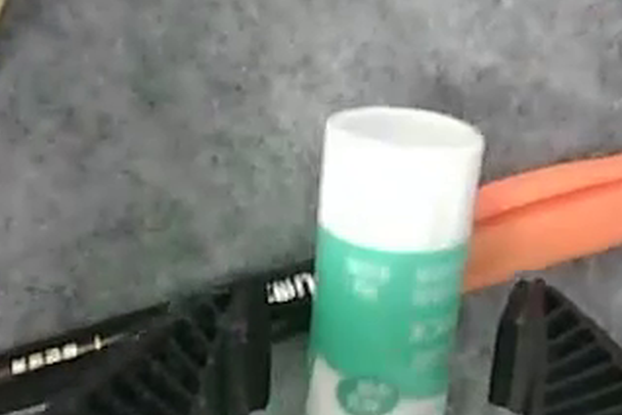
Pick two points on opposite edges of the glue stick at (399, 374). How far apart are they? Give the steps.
Real size ≈ 2.0 cm
Endpoints: (310, 364), (448, 380)
Size in the image = √((448 - 310)² + (380 - 364)²) = 139 px
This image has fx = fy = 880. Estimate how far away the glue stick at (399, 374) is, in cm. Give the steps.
Distance from the camera = focal length × real size / size in the image = 880 × 2.0 / 139 = 12.7 cm
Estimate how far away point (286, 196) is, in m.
0.145
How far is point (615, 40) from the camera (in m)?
0.150
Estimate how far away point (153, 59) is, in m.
0.141
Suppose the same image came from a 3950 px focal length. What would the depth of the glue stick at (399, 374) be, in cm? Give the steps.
Distance from the camera = focal length × real size / size in the image = 3950 × 2.0 / 139 = 56.8 cm
